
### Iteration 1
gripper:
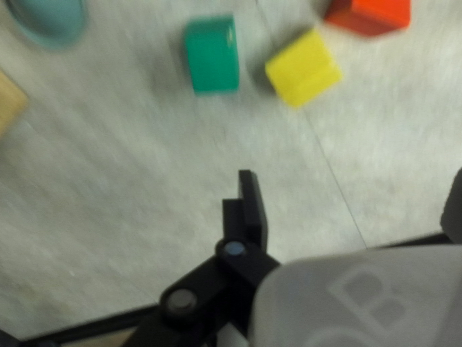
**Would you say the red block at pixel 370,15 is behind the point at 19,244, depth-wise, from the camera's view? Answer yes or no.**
no


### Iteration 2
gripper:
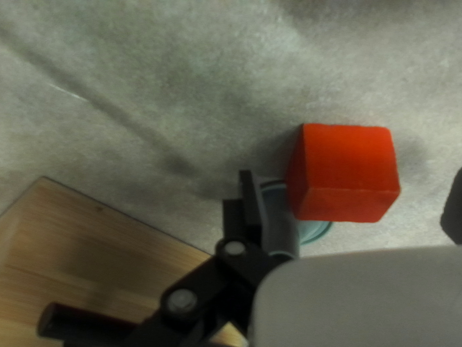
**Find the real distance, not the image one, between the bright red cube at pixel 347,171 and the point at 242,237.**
Roughly 60 mm.

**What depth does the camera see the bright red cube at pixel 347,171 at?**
Looks like 145 mm.

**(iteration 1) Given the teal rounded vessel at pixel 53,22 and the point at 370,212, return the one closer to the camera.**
The teal rounded vessel at pixel 53,22 is closer.

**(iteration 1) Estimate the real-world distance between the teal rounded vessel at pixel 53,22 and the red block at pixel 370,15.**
Best guess: 205 mm.


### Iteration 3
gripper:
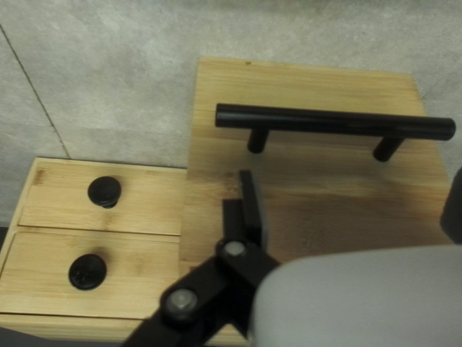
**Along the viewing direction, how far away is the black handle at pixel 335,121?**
The black handle at pixel 335,121 sits about 187 mm away.


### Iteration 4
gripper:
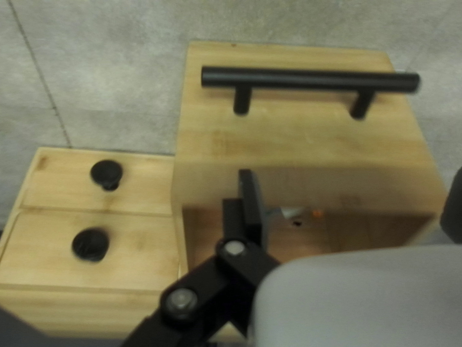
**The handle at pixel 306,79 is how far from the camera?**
Around 215 mm.

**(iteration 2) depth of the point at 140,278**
196 mm or so.

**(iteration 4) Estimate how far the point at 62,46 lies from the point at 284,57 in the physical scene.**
Estimated: 176 mm.

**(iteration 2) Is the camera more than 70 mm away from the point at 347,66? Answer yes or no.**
yes

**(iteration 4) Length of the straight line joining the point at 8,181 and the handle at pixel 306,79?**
That's roughly 428 mm.

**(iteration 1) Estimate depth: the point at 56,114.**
The point at 56,114 sits about 299 mm away.

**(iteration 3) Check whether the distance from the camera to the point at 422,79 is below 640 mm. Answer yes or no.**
yes

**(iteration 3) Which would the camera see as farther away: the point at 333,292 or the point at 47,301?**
Probably the point at 47,301.

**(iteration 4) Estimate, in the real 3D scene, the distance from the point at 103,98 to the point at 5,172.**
approx 217 mm

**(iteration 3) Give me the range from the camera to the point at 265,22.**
Somewhere near 218 mm.

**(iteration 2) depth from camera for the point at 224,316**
Its depth is about 107 mm.

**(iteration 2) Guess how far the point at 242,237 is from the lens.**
Roughly 112 mm.

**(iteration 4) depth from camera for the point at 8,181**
About 460 mm.

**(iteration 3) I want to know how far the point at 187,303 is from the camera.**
95 mm, roughly.

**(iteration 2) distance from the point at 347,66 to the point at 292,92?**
approx 23 mm

